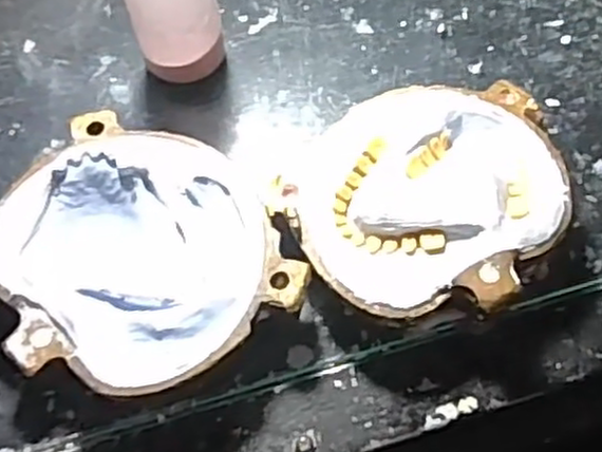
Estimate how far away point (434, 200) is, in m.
0.288
